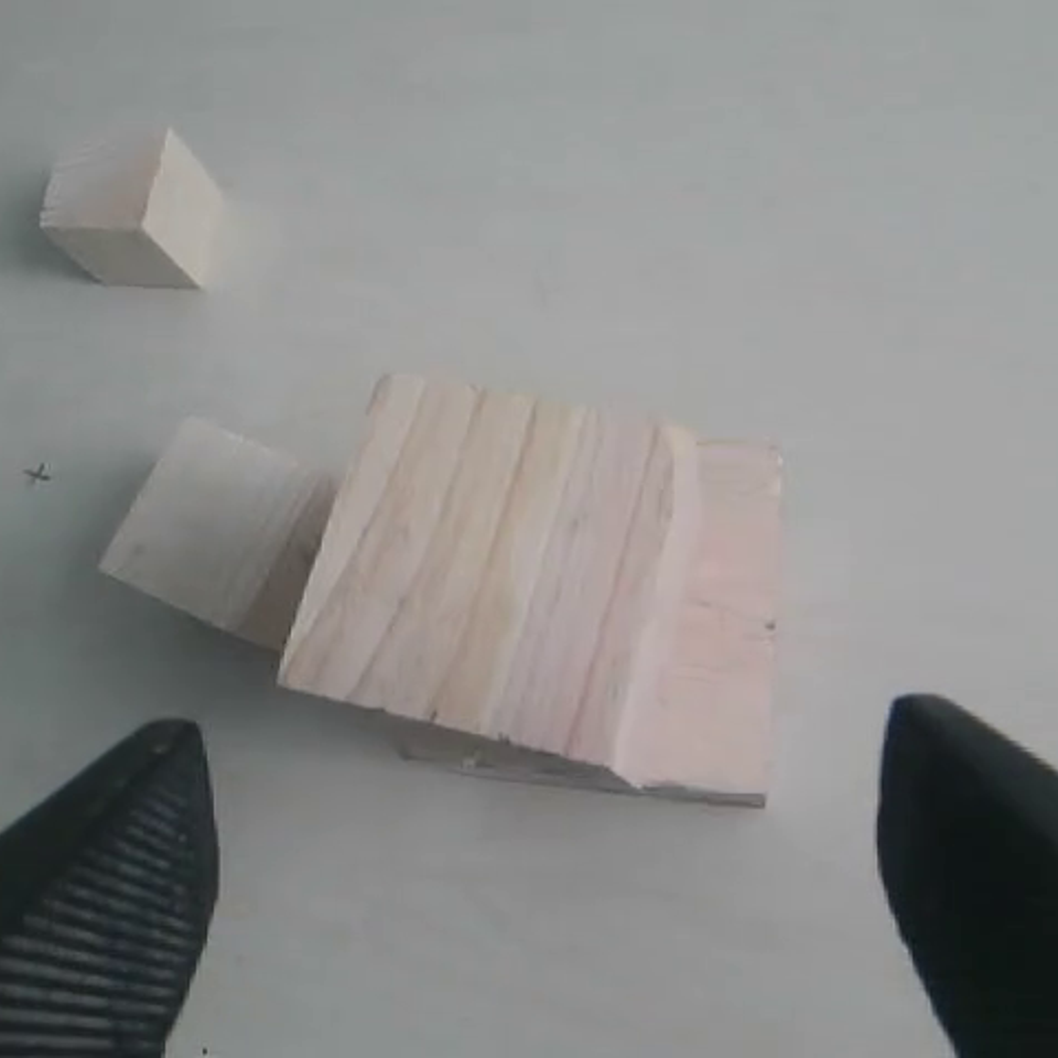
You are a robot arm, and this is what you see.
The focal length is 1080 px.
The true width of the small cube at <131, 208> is 58 millimeters.
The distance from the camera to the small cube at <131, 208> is 352 millimeters.
